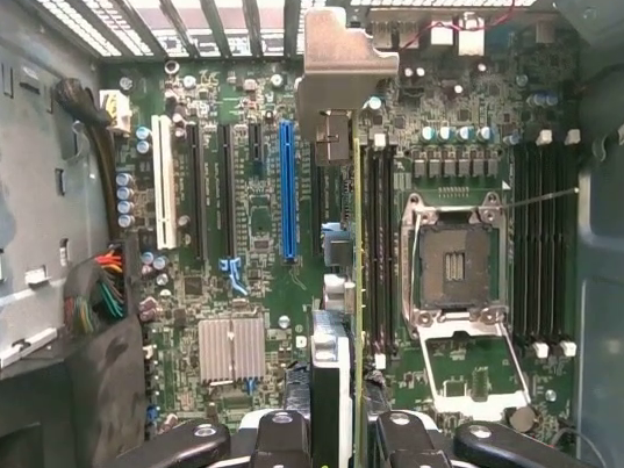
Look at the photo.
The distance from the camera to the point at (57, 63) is 24.8 cm.
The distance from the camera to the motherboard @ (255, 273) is 31.4 cm.
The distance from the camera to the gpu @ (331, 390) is 12.5 cm.
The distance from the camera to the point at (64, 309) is 24.2 cm.
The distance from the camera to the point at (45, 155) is 23.4 cm.
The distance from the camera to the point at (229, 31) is 26.2 cm.
